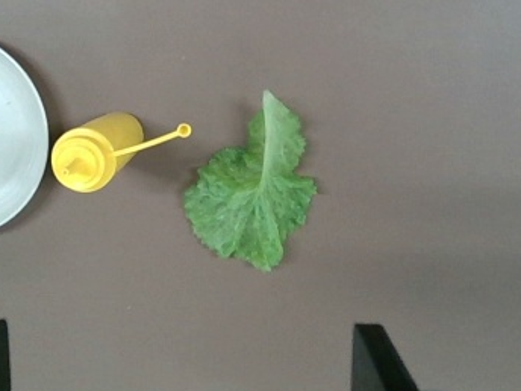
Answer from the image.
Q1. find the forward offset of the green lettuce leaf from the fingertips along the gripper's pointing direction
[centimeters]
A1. Something like 37.6 centimetres.

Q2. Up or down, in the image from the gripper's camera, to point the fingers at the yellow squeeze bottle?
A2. Should be up.

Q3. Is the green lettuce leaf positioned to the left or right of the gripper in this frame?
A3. It's right for the green lettuce leaf.

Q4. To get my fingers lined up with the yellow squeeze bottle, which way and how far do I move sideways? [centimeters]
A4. From here, 7.8 centimetres left.

